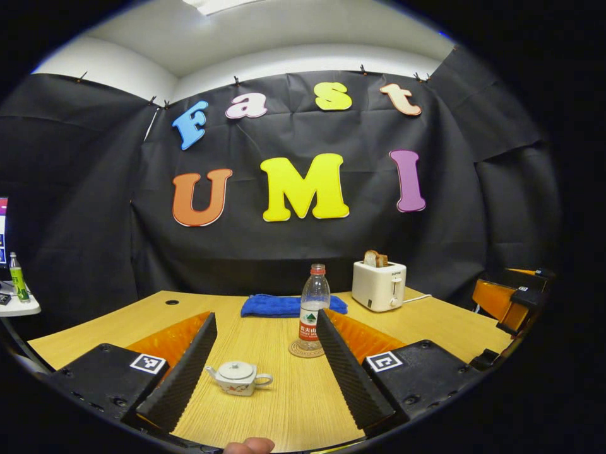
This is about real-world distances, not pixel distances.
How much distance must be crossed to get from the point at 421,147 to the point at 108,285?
1.604 meters

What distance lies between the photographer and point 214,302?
0.640 meters

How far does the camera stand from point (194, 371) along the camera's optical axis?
68mm

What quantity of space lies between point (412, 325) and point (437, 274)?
0.440m

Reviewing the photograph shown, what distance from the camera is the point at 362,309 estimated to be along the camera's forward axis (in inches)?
22.95

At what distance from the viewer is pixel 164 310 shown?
49.3 cm

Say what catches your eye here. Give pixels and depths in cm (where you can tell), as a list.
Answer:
- white toaster (379, 286): 53.9 cm
- wooden table (257, 335): 43.3 cm
- green bottle (17, 285)
- round coaster (305, 354): 34.7 cm
- folded blue towel (283, 305): 60.9 cm
- clear water bottle (312, 306)

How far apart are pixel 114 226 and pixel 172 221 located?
0.306 m

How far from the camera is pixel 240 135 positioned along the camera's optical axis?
32.91 inches

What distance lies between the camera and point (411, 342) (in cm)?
34.2

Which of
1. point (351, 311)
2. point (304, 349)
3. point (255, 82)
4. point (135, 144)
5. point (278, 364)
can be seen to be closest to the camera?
point (278, 364)

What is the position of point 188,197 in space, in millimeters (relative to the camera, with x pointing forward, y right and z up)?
(795, -511, 159)

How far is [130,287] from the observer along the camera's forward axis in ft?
2.135

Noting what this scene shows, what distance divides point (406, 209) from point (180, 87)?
5.701 ft

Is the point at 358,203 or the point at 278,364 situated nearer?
the point at 278,364

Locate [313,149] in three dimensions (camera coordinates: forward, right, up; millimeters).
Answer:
(804, 55, 376)

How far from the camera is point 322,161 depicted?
2.595ft

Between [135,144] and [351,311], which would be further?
[135,144]
